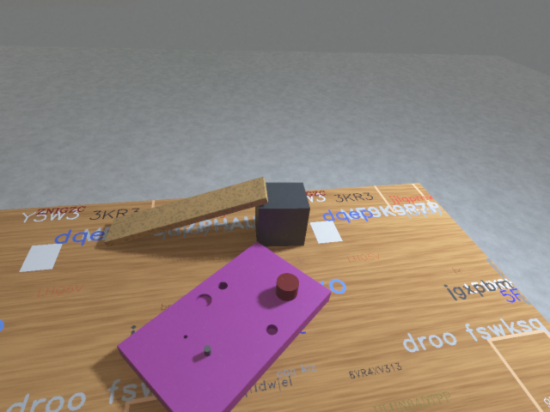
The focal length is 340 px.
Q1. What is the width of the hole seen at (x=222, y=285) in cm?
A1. Approximately 1 cm.

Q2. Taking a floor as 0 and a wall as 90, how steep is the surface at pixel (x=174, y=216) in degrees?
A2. Approximately 19°.

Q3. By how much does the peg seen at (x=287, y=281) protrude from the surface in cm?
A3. Approximately 2 cm.

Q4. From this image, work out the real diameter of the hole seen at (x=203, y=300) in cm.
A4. Approximately 2 cm.

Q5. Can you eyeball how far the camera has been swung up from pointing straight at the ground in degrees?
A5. Approximately 52°.

